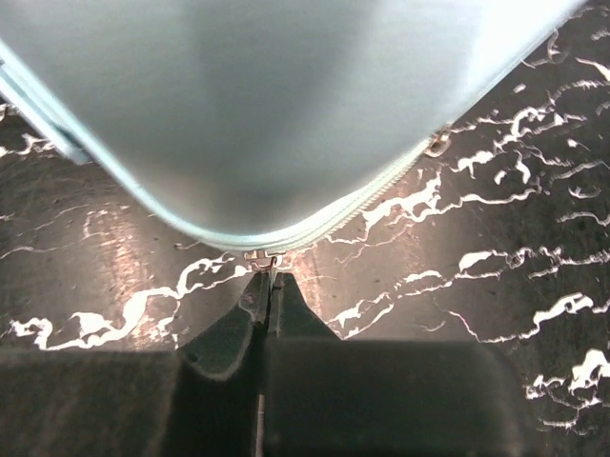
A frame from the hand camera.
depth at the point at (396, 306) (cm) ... 28.9
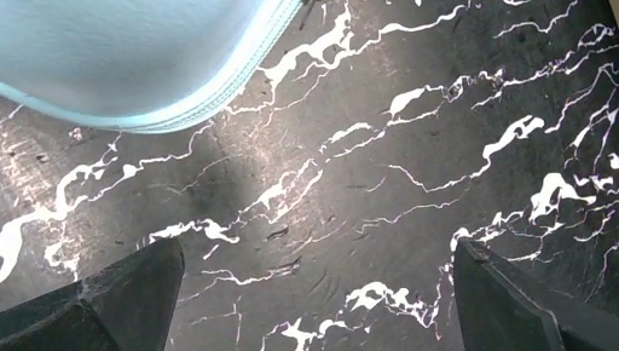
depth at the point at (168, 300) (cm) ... 13.9
